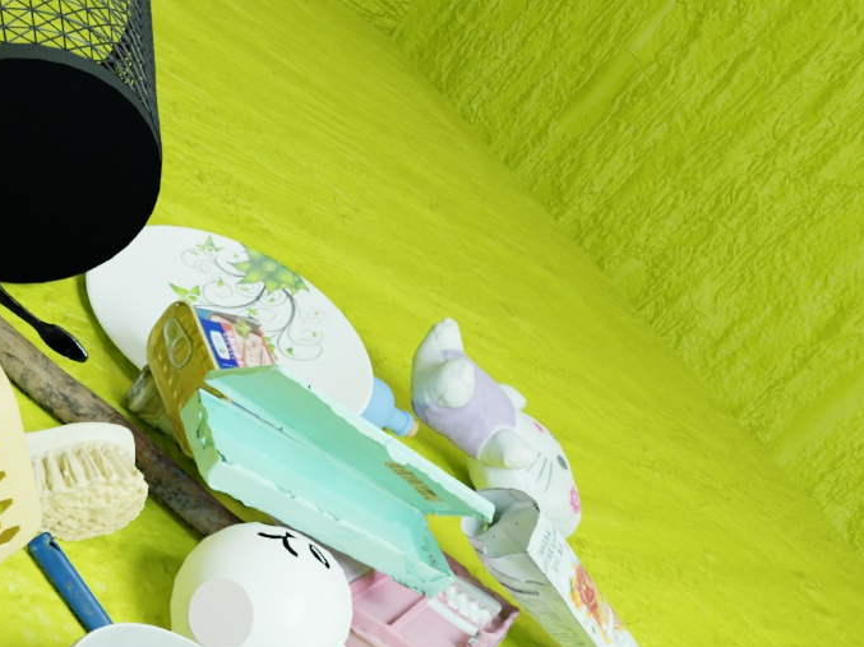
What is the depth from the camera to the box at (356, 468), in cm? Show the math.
Edges: (182, 407), (453, 575)
Real span across the line of sight ≈ 18.0 cm
Span in the image = √((453 − 182)² + (575 − 407)²) = 319 px
Focal length ≈ 1170 px
Distance from the camera = focal length × real span / span in the image = 1170 × 18.0 / 319 = 66.0 cm
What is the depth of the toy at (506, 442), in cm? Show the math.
Edges: (419, 345), (573, 533)
Real span across the line of sight ≈ 21.8 cm
Span in the image = √((573 − 419)² + (533 − 345)²) = 243 px
Distance from the camera = focal length × real span / span in the image = 1170 × 21.8 / 243 = 105.0 cm
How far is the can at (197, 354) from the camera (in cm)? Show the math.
Edges: (259, 326), (170, 422)
Real span across the line of sight ≈ 8.1 cm
Span in the image = √((259 − 170)² + (422 − 326)²) = 131 px
Distance from the camera = focal length × real span / span in the image = 1170 × 8.1 / 131 = 72.3 cm
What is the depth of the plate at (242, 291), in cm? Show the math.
Edges: (85, 285), (365, 345)
Real span across the line of sight ≈ 21.5 cm
Span in the image = √((365 − 85)² + (345 − 285)²) = 286 px
Distance from the camera = focal length × real span / span in the image = 1170 × 21.5 / 286 = 88.0 cm
